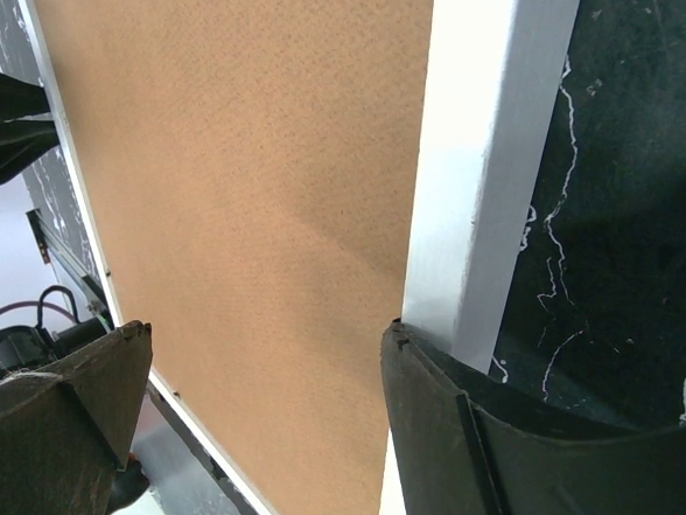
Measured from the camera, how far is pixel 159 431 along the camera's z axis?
2.027ft

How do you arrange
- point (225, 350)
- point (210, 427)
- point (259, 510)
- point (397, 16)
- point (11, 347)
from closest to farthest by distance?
point (397, 16) < point (225, 350) < point (259, 510) < point (210, 427) < point (11, 347)

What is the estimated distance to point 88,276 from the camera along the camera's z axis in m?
0.603

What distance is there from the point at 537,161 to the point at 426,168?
0.088 ft

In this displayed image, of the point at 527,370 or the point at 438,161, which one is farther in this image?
the point at 527,370

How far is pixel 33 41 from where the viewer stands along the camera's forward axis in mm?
320

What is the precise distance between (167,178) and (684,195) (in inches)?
8.49

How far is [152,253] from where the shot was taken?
12.31 inches

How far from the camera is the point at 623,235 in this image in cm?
12.1

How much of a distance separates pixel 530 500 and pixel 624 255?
80 mm

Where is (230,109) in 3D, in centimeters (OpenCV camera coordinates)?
(-4.2, -5.5, 18.7)

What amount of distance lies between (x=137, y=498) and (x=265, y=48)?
3.086ft

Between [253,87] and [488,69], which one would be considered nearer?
[488,69]

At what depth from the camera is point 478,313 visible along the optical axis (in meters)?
0.142

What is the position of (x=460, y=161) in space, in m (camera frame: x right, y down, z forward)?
(0.026, -0.021, 0.117)

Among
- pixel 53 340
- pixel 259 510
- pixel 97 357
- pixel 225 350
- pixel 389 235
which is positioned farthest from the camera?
pixel 53 340

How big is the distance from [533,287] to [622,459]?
0.329 ft

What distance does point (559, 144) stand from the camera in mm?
124

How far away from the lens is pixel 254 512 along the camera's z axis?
1.398 feet

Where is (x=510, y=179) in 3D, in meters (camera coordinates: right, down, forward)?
(0.038, -0.018, 0.123)

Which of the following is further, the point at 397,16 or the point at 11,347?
the point at 11,347

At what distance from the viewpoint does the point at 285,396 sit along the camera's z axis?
245 mm

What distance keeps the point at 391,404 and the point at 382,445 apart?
6.9 cm
